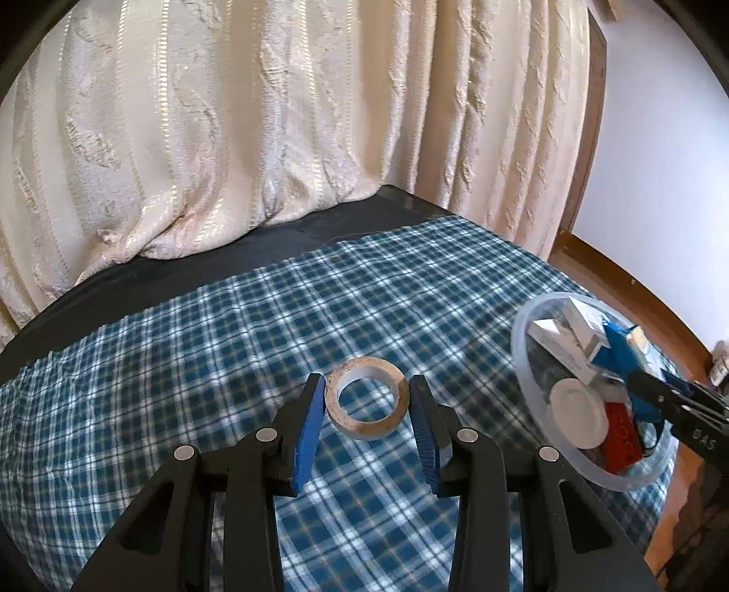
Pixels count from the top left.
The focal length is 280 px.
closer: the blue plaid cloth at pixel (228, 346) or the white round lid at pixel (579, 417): the white round lid
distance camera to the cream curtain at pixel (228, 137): 317 mm
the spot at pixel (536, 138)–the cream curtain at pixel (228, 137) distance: 945 mm
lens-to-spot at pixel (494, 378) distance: 219 mm
